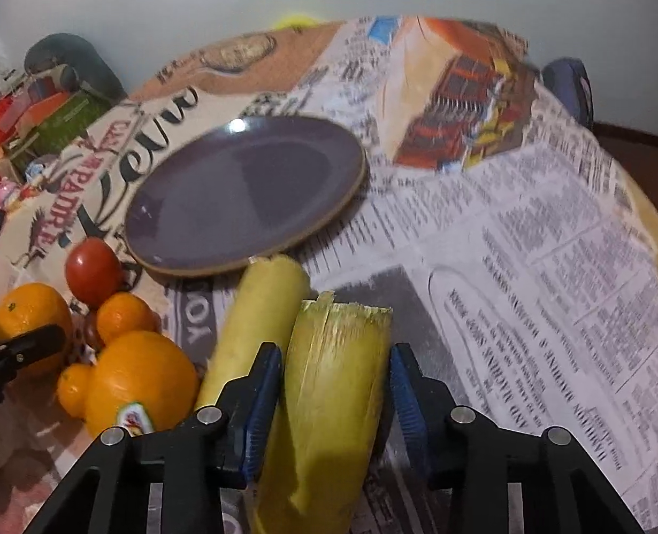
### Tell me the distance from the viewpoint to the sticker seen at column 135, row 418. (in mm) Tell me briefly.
From the lens, the sticker seen at column 135, row 418 is about 97 mm away.

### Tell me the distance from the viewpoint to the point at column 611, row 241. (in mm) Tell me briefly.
From the lens, the point at column 611, row 241 is about 163 mm away.

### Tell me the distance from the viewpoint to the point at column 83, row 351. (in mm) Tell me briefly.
From the lens, the point at column 83, row 351 is about 179 mm away.

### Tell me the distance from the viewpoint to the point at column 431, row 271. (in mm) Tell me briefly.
From the lens, the point at column 431, row 271 is about 178 mm away.

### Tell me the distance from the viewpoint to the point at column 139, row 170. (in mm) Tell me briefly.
From the lens, the point at column 139, row 170 is about 318 mm away.

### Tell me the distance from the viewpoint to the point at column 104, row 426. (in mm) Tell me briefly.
From the lens, the point at column 104, row 426 is about 93 mm away.

